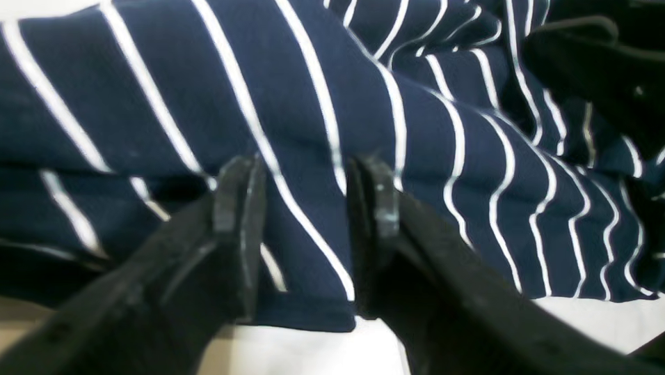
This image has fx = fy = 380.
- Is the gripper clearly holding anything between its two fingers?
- No, the fingers are apart and nothing is clearly gripped between them, though they are over the striped cloth.
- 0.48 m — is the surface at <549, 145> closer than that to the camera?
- yes
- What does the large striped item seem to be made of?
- Soft fabric
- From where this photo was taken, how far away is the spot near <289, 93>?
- 0.128 m
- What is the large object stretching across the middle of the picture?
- It is a rumpled piece of dark navy cloth with white stripes, possibly a garment.
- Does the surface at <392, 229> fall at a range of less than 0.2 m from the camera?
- yes
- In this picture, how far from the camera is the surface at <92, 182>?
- 0.112 m
